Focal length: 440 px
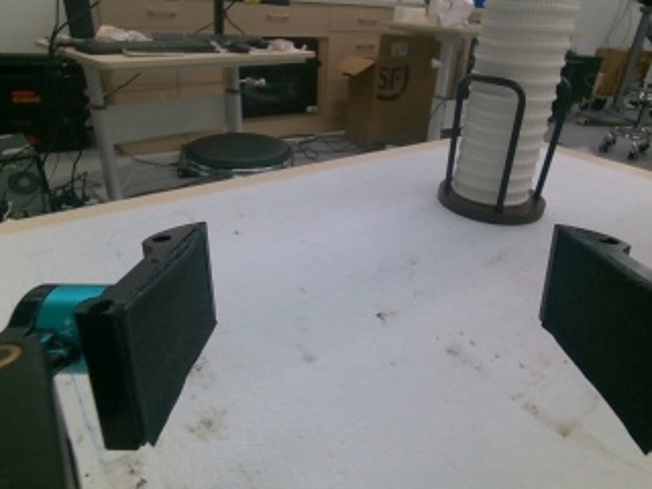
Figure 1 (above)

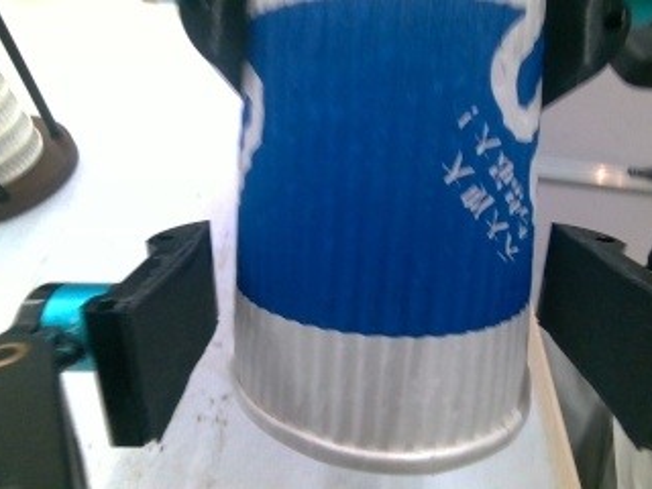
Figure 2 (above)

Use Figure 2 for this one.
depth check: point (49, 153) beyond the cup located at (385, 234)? yes
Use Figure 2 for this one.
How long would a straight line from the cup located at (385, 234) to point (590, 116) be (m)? approximately 1.31 m
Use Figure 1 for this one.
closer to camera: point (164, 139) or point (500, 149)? point (500, 149)
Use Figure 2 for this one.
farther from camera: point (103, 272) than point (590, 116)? no
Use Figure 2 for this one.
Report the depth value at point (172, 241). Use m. approximately 0.09 m
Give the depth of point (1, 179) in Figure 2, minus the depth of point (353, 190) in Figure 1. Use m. -0.20 m
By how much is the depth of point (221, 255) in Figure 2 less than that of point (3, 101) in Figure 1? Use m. 2.08 m
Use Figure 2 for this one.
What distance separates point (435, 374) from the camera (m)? approximately 0.09 m
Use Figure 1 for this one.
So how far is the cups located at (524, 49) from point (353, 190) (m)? approximately 0.21 m
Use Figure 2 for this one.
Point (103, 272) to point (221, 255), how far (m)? approximately 0.07 m
